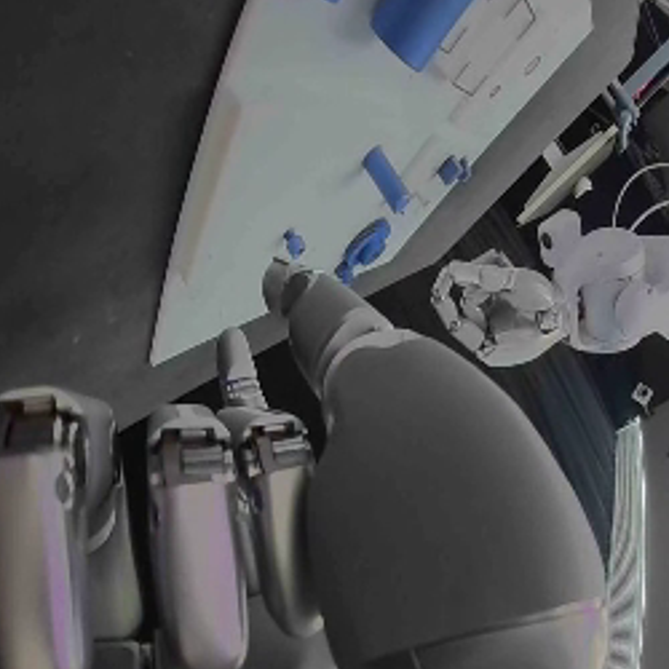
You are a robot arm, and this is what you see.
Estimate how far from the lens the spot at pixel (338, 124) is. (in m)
The spot at pixel (338, 124) sits about 0.20m away.
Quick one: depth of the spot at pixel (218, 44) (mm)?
The spot at pixel (218, 44) sits about 129mm away.
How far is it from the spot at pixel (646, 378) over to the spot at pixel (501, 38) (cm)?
Close to 301cm.
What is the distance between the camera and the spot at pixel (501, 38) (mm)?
Maybe 194mm.
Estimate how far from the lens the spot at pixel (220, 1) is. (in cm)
Maybe 11cm.
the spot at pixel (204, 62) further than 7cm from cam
Yes
